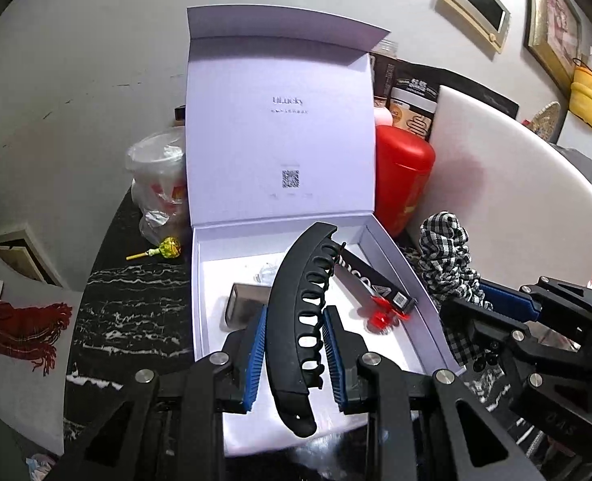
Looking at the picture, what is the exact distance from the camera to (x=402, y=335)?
0.250 m

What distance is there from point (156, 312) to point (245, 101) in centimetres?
25.0

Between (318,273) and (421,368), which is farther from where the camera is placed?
(421,368)

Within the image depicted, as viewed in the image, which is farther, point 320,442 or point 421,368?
point 421,368

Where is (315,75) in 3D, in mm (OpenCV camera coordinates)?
(23, -194, 245)

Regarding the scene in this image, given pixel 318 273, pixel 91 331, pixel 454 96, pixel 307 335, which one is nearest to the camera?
pixel 307 335

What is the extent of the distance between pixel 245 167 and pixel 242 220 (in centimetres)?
5.8

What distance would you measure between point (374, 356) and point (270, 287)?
0.166 metres

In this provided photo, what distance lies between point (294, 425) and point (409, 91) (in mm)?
450

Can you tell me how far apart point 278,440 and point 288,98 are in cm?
34.1

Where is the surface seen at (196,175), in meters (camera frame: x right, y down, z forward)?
(-0.104, -0.069, 0.241)

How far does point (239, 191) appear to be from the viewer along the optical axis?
0.850 feet

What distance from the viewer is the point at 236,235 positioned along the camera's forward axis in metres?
0.278

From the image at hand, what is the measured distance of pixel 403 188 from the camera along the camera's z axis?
0.299 meters

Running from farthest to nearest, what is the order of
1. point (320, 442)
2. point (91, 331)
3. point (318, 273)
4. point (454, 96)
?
point (454, 96) > point (91, 331) > point (320, 442) > point (318, 273)

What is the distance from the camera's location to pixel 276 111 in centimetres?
24.6

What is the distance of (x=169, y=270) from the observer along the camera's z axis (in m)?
0.279

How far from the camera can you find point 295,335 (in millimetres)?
104

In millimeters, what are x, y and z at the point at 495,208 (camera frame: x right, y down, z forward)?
(238, -40, 225)

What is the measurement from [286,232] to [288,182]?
0.195 feet

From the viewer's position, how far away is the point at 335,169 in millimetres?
282

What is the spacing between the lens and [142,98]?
12.99 inches

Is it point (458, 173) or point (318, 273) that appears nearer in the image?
point (318, 273)
